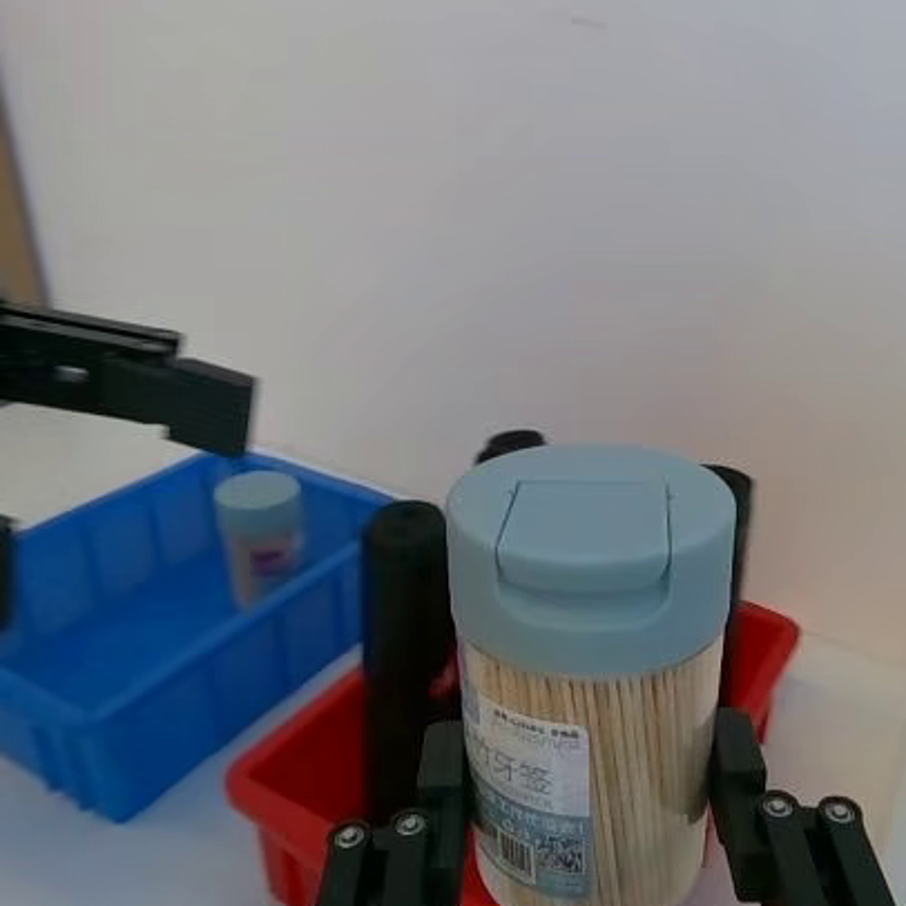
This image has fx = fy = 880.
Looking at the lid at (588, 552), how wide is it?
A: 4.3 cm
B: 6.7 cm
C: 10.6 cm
A: 4.3 cm
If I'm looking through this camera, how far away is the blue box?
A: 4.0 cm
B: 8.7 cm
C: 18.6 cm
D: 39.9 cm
D: 39.9 cm
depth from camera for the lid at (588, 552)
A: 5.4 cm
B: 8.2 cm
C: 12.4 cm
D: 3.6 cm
C: 12.4 cm
